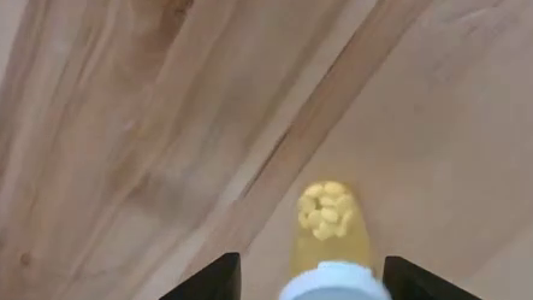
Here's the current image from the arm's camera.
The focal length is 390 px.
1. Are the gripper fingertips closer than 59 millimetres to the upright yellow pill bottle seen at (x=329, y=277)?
yes
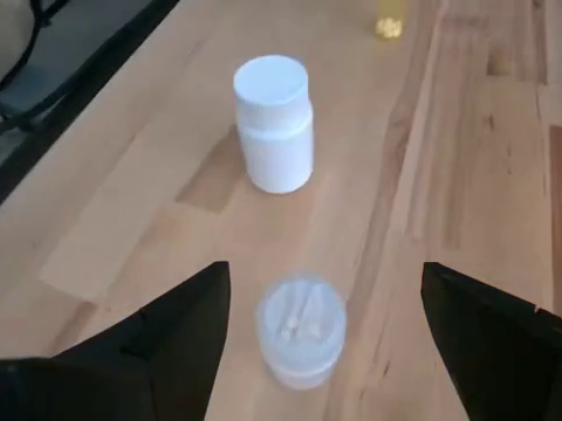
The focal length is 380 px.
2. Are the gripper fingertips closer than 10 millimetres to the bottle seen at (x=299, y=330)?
no
